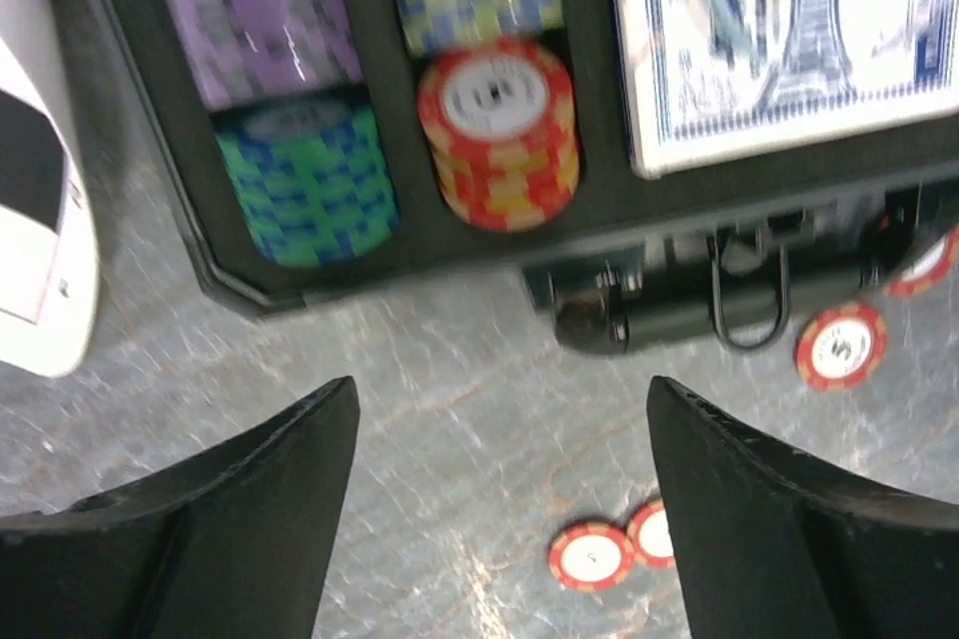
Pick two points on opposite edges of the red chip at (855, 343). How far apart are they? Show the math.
True size: about 4.1 cm
Edges: (796, 363), (887, 333)
Apparent size = sqrt((887 - 796)^2 + (363 - 333)^2) = 96 px
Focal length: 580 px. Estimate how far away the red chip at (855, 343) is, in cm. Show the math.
Distance = focal length * true size / apparent size = 580 * 4.1 / 96 = 24.8 cm
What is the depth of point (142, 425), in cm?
22.5
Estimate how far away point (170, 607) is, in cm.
6.6
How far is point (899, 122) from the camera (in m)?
0.16
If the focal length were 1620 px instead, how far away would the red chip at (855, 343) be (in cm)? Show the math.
Distance = focal length * true size / apparent size = 1620 * 4.1 / 96 = 69.2 cm
